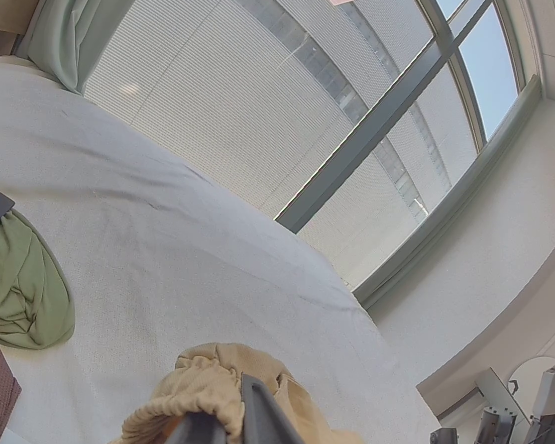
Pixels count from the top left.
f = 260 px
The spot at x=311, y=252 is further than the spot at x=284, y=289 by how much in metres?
0.779 m
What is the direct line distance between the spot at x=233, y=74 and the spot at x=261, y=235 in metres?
0.767 m
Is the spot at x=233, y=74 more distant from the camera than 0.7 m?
Yes
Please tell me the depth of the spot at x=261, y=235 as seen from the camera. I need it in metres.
0.985 m
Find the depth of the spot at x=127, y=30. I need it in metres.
0.813 m
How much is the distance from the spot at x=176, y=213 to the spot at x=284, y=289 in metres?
0.359 m
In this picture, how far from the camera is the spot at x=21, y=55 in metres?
0.561 m
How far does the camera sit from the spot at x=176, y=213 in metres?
0.582 m
